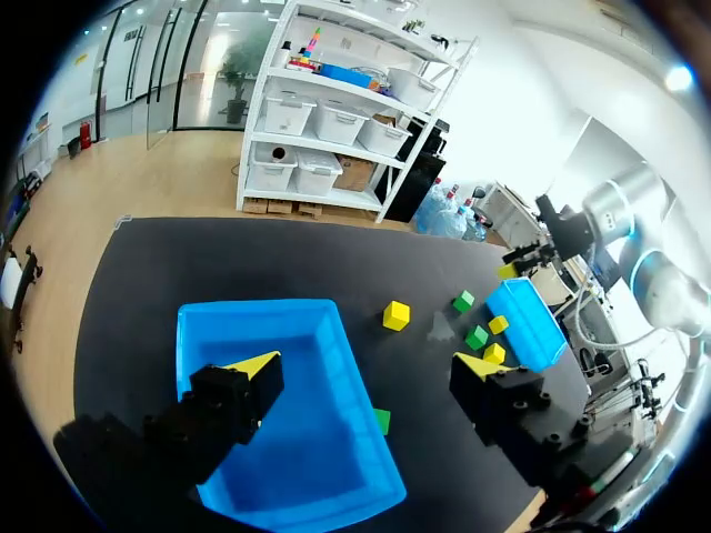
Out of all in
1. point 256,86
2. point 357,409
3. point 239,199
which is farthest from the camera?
point 239,199

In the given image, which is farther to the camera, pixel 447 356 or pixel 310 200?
pixel 310 200

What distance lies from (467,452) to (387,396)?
16.2cm

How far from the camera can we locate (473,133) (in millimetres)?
2035

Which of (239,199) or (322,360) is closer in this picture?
(322,360)

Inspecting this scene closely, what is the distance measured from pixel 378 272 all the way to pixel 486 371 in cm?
34.4

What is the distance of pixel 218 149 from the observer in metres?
1.785

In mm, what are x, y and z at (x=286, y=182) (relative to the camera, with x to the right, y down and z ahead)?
(-521, -576, 1385)

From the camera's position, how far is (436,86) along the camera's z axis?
1087mm

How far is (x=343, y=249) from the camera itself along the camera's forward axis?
42.8 cm

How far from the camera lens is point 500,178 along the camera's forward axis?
259.0cm

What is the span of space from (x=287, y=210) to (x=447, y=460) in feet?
5.228

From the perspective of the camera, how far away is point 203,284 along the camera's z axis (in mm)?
266

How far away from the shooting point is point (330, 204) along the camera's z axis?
1.776 meters

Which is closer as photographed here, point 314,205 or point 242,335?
point 242,335

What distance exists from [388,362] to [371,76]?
1.443 meters

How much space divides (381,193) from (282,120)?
3.336 ft

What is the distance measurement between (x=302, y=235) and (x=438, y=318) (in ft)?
0.941

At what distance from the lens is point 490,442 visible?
0.060 metres

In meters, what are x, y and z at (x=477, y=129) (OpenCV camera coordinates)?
(1.207, -1.543, 1.995)

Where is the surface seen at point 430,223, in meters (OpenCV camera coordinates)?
(0.526, -0.388, 1.839)

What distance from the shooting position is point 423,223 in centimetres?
193.5

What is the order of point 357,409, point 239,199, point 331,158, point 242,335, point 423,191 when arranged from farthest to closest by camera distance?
1. point 423,191
2. point 331,158
3. point 239,199
4. point 242,335
5. point 357,409
